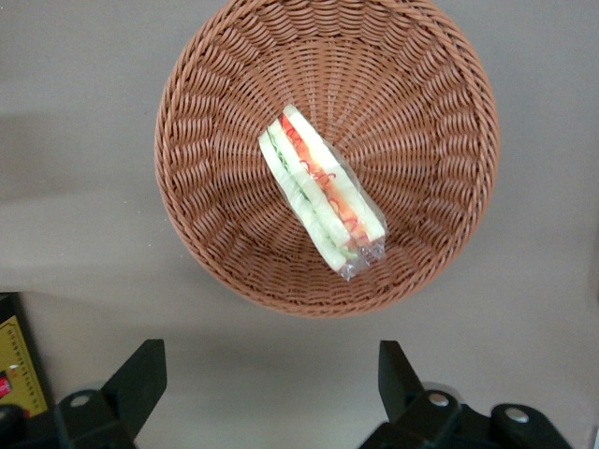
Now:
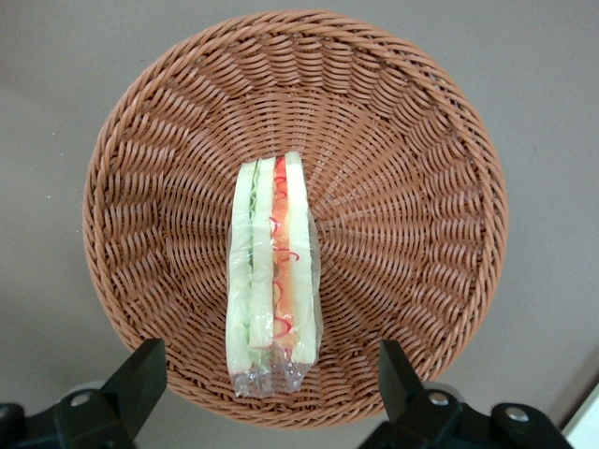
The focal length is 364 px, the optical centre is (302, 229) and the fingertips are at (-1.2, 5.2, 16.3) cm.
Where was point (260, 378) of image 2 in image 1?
[355, 261]
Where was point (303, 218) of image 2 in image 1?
[322, 147]
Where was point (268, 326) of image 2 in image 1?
[341, 226]
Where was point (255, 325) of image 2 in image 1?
[332, 232]
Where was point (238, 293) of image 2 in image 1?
[310, 221]
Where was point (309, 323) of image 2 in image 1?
[366, 211]
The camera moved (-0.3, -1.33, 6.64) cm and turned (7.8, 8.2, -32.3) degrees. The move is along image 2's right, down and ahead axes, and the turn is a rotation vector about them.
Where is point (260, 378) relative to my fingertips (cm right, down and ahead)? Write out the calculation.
Same point in image 1: (355, 261)
Lens distortion: small
With the camera's turn undone = (355, 261) rotated by (-7.8, -8.2, 32.3) degrees = (266, 319)
Parallax in y = 319 - 378 = -59 px
Pixels from centre = 319 - 229 = 90 px
Depth = (focal length * move down - pixels from centre * move ahead) / parallax = (364 * (-1.33) - 90 * 6.64) / (-59) = (-484.12 - 597.6) / (-59) = -1081.72 / (-59) = 18.3 cm
Right of the camera = (x - centre x) * depth / focal length = (260 - 302) * 18.3 / 364 = -2.1 cm
Down from the camera = (y - centre y) * depth / focal length = (378 - 229) * 18.3 / 364 = 7.5 cm
Offset = (right, down, depth) - fingertips = (-2.1, 7.5, 18.3) - (-1.2, 5.2, 16.3) = (-0.9, 2.3, 2.0) cm
If I closed now, would that point be between the fingertips? no
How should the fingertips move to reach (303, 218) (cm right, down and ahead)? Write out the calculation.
Same point in image 1: (322, 147)
Lens distortion: small
With the camera's turn undone = (322, 147) rotated by (-7.8, -8.2, 32.3) degrees = (299, 204)
Parallax in y = 204 - 218 = -14 px
Pixels from centre = 204 - 229 = -25 px
Depth = (focal length * move down - pixels from centre * move ahead) / parallax = (364 * (-1.33) - (-25) * 6.64) / (-14) = (-484.12 - (-166)) / (-14) = -318.12 / (-14) = 22.7 cm
Right of the camera = (x - centre x) * depth / focal length = (303 - 302) * 22.7 / 364 = 0.1 cm
Down from the camera = (y - centre y) * depth / focal length = (218 - 229) * 22.7 / 364 = -0.7 cm
Offset = (right, down, depth) - fingertips = (0.1, -0.7, 22.7) - (-1.2, 5.2, 16.3) = (1.3, -5.9, 6.4) cm
If I closed now, would that point be between the fingertips? no
